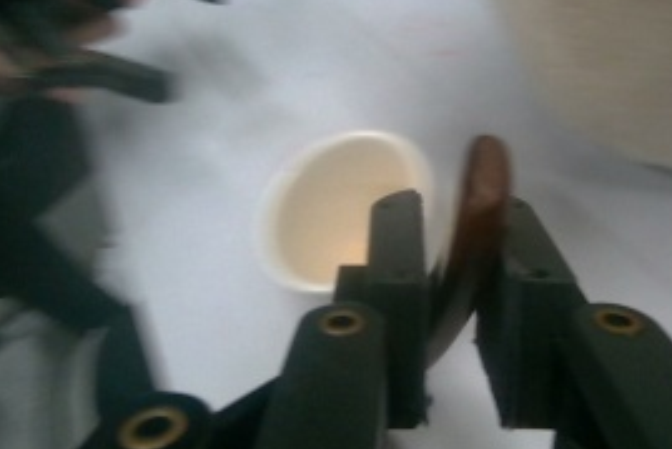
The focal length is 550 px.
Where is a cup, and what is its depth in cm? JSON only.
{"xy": [337, 206], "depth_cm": 21.9}
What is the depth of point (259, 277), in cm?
27.4
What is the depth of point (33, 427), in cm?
32.9
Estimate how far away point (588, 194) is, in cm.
22.5
